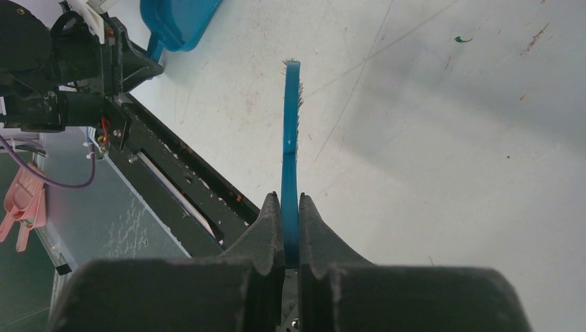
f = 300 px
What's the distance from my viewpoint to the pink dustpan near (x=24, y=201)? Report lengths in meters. 0.80
